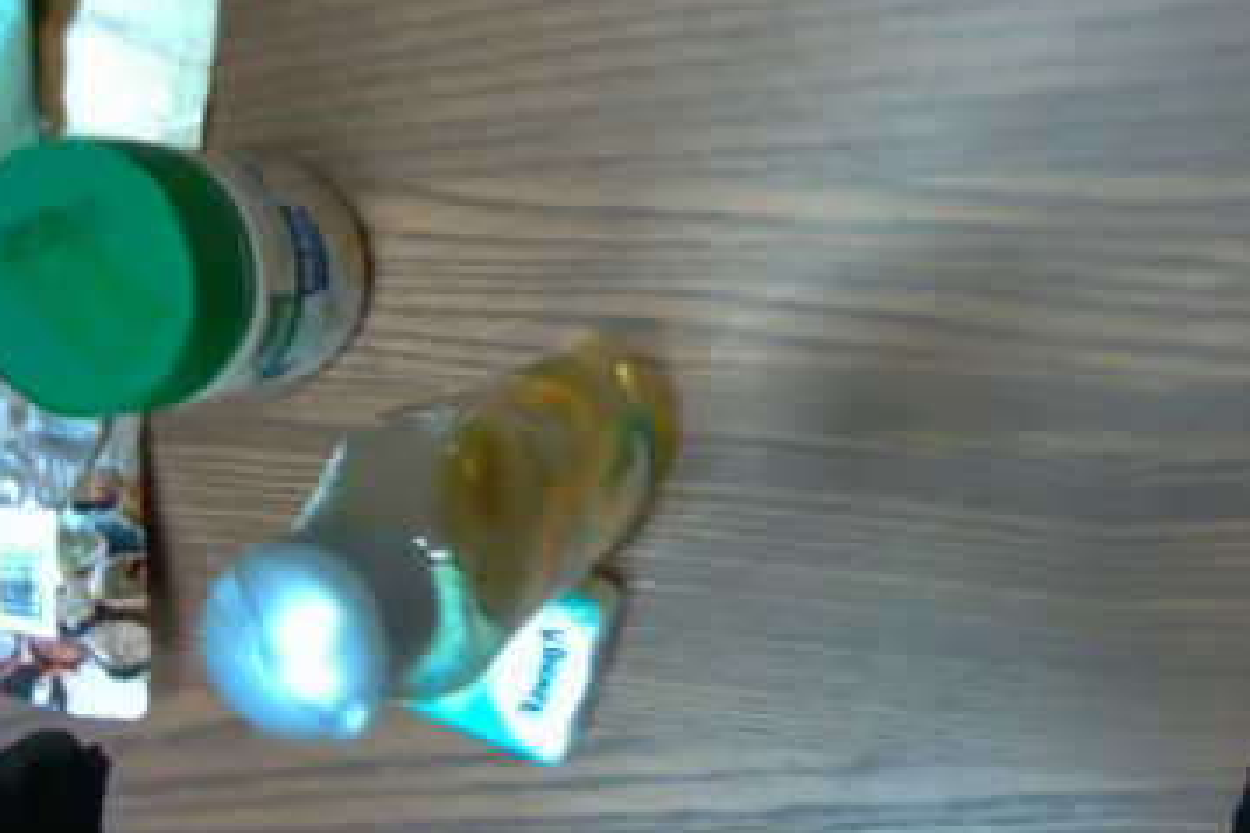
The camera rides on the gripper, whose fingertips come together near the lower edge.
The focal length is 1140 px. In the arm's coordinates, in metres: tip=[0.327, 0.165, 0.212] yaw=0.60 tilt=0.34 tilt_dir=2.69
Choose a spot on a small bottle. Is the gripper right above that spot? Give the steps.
Small bottle: pixel (481, 495)
Spot straight below the gripper: (850, 405)
Gap right in the image ~ -0.058 m
Gap up in the image ~ 0.000 m
Image right, in the arm's axes = (cos(yaw), sin(yaw)) = (cos(0.60), sin(0.60)) = (0.825, 0.565)
Image up, in the arm's axes = (-sin(yaw), cos(yaw)) = (-0.565, 0.825)
Move = gap right * image right + gap up * image up = -0.058 * (0.825, 0.565) + 0.000 * (-0.565, 0.825) = (-0.048, -0.033) m
Target = tip + move = (0.327, 0.165) + (-0.048, -0.033) = (0.279, 0.132) m
Length of the move = sqrt((-0.048)**2 + (-0.033)**2) = 0.058 m
Lined up (within 0.02 m)? 0.058 >= 0.02, so no
